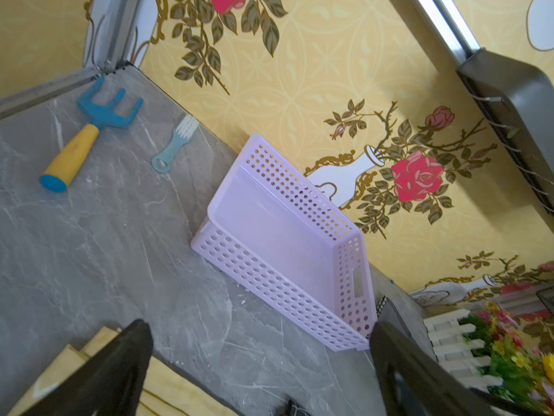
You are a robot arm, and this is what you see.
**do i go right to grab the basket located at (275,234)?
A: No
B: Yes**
B: Yes

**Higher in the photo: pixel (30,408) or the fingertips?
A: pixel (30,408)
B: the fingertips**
B: the fingertips

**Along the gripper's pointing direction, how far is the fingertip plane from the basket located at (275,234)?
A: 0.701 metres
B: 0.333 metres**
B: 0.333 metres

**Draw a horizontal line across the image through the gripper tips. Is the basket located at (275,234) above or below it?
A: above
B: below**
A: above

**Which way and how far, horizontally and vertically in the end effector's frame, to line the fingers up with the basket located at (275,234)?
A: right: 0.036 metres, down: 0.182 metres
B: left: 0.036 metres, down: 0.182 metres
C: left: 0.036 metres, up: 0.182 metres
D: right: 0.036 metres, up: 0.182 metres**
A: right: 0.036 metres, down: 0.182 metres

